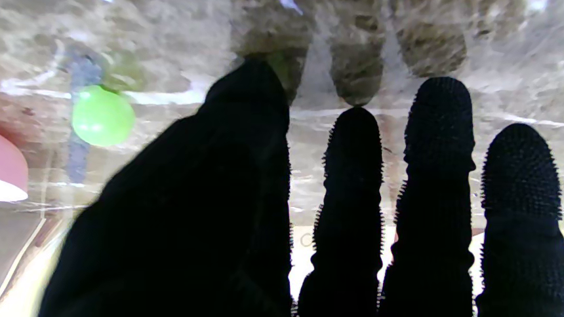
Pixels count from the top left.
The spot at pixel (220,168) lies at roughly 7.1 cm from the camera.
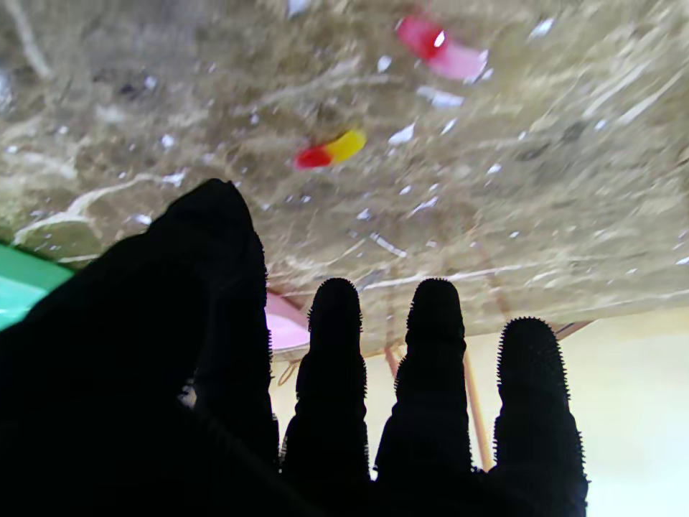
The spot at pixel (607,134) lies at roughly 17.4 cm from the camera.
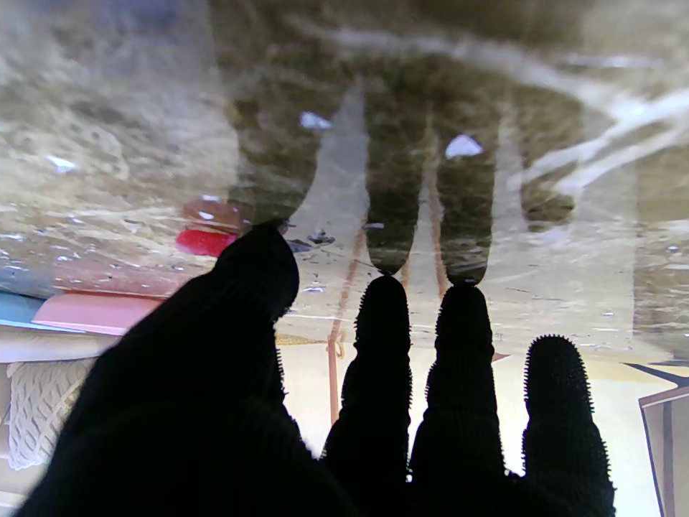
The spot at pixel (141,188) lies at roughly 9.7 cm from the camera.
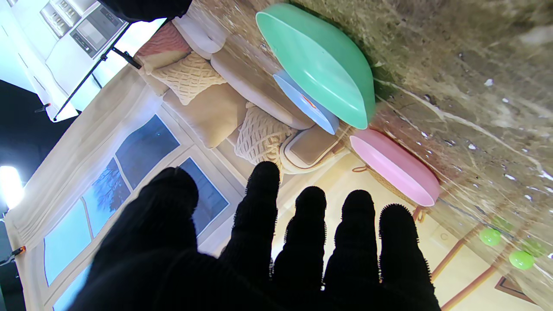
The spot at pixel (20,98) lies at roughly 257.9 cm from the camera.
